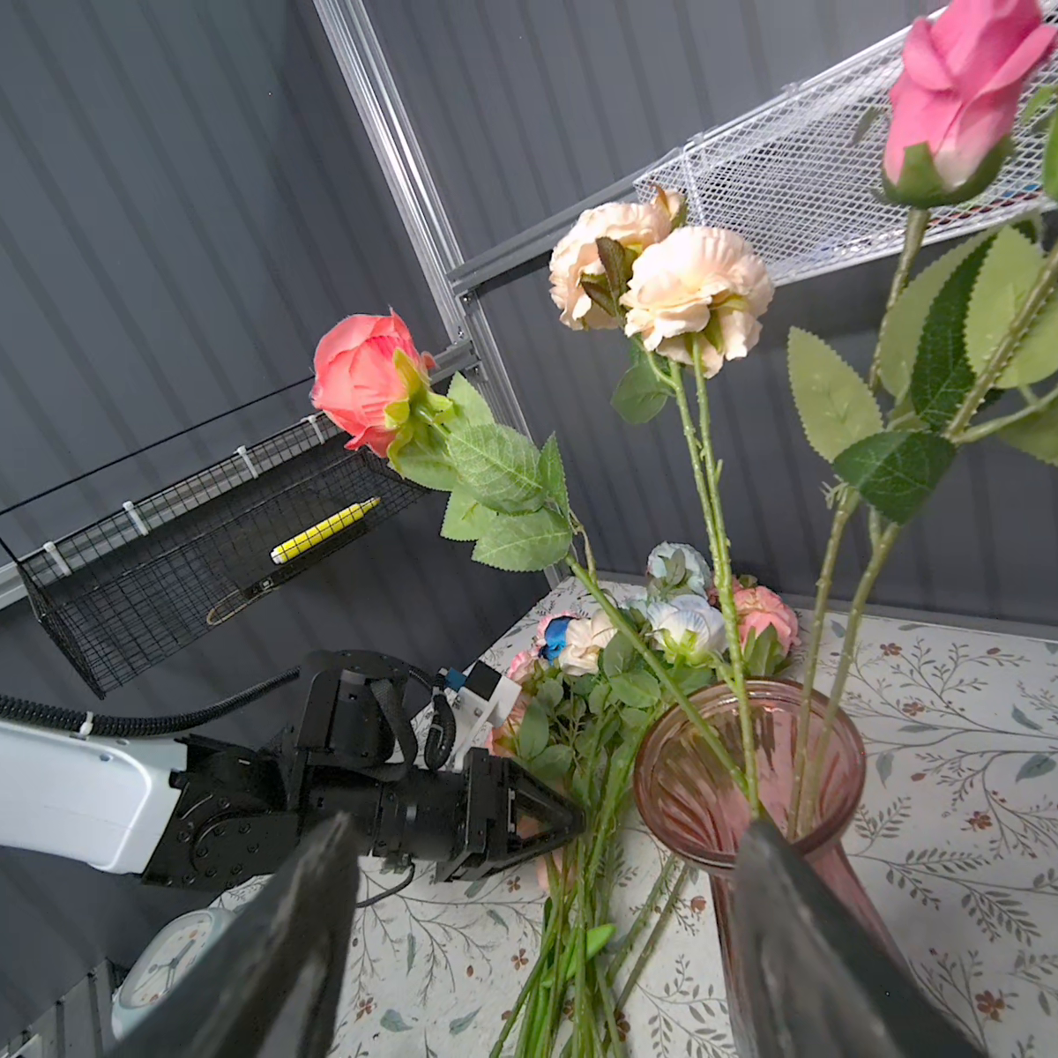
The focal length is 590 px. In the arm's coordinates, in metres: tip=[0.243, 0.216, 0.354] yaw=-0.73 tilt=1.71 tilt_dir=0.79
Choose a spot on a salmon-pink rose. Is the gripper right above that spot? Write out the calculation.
Salmon-pink rose: pixel (368, 387)
Going straight down, the gripper lands: below the image
Offset right in the image: about -0.071 m
Offset up in the image: about 0.249 m
Image right, in the arm's axes = (cos(yaw), sin(yaw)) = (cos(-0.73), sin(-0.73)) = (0.745, -0.667)
Image up, in the arm's axes = (-sin(yaw), cos(yaw)) = (0.667, 0.745)
Move = offset right * image right + offset up * image up = -0.071 * (0.745, -0.667) + 0.249 * (0.667, 0.745) = (0.113, 0.233) m
New position = tip + move = (0.243, 0.216) + (0.113, 0.233) = (0.356, 0.449) m
Distance to move = sqrt(0.113^2 + 0.233^2) = 0.259 m
Lined up (within 0.02 m)? 0.259 >= 0.02, so no
